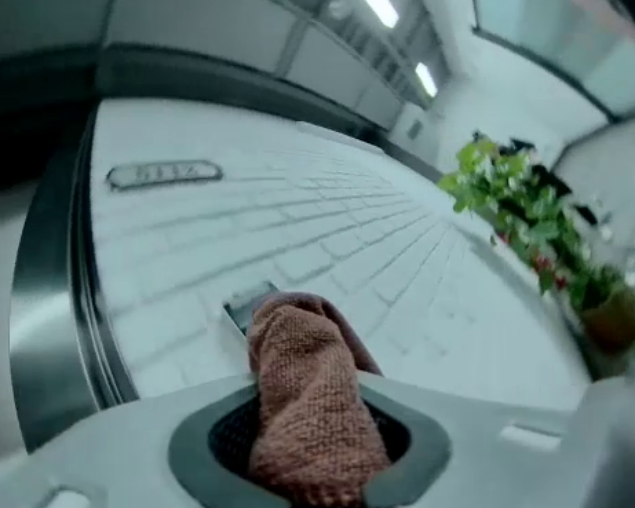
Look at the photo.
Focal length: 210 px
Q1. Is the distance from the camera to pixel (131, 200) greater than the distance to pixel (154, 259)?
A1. yes

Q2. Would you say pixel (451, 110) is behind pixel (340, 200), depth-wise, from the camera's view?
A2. yes

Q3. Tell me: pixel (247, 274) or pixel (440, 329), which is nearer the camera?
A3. pixel (247, 274)

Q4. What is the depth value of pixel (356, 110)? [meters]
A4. around 2.461 m

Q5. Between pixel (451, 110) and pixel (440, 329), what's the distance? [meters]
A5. around 5.622 m

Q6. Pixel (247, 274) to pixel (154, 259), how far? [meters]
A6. around 0.130 m

